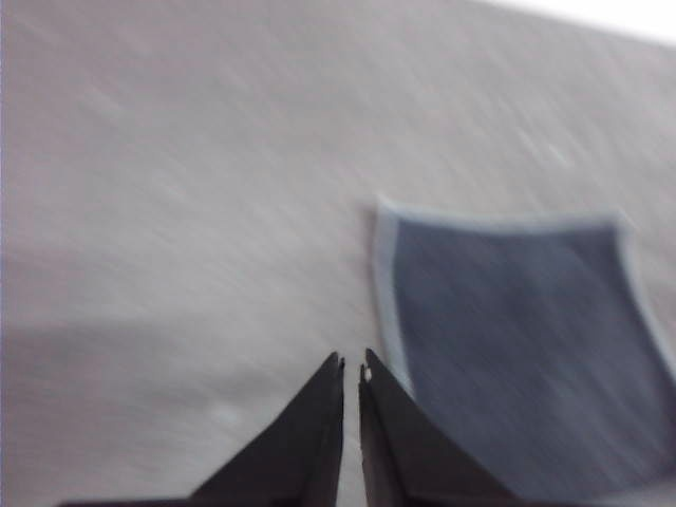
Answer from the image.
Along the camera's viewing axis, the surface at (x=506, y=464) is 30.0 centimeters out.
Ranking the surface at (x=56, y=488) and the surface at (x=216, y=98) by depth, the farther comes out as the surface at (x=216, y=98).
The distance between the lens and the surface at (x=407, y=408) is 9.5 centimeters.
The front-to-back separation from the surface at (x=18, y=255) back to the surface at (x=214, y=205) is 6.2 centimeters.
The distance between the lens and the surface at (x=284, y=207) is 35.3 centimeters.
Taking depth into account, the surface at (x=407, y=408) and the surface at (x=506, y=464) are 24.3 centimeters apart.
